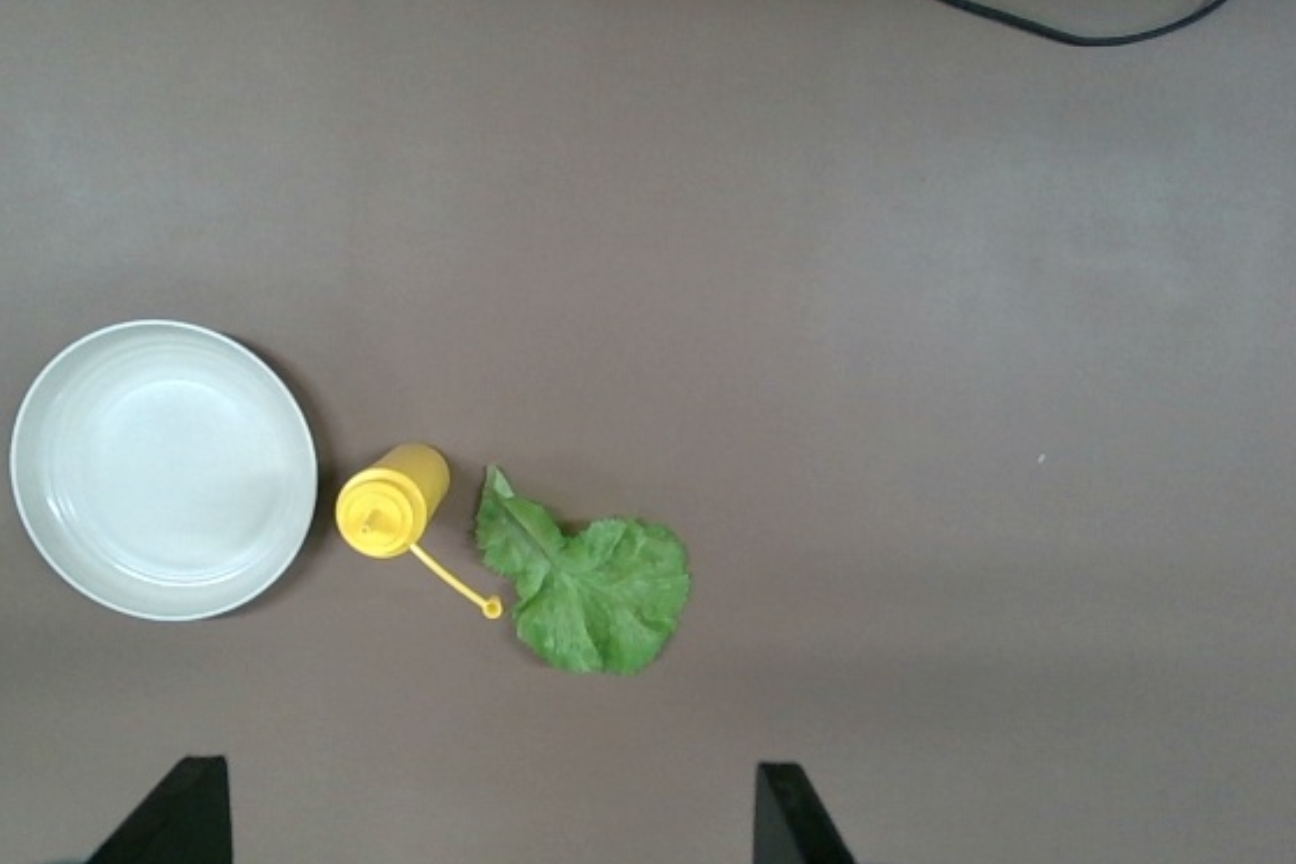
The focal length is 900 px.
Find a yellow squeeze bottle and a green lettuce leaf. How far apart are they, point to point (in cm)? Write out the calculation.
Yellow squeeze bottle: at (386, 501), depth ≈ 45.5 cm
Green lettuce leaf: at (603, 591), depth ≈ 60.2 cm
Gap across the image ≈ 13.6 cm
Depth gap = 60.2 − 45.5 = 14.7 cm
Distance = √(gap across the image² + depth gap²) = √(13.6² + 14.7²) = 20.0 cm
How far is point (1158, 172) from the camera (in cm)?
58.6
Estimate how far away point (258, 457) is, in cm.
59.5
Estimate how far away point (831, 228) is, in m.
0.587
